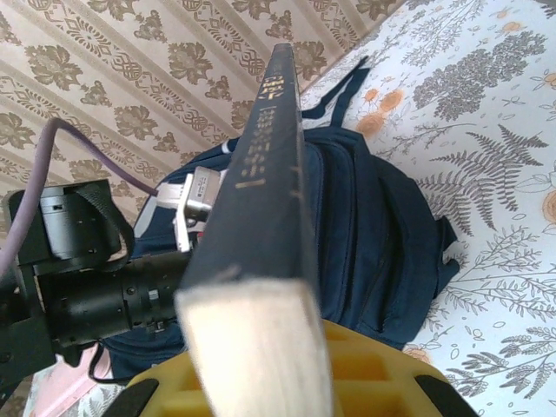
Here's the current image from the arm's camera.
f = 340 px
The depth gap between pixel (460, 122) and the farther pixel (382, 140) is 6.0 cm.
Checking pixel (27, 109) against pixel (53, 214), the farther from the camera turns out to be pixel (27, 109).
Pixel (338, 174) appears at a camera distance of 33.8 cm.
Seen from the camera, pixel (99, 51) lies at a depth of 49.6 cm.
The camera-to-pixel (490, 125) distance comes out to 33.0 cm.
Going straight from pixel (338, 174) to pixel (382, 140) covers 11.2 cm.
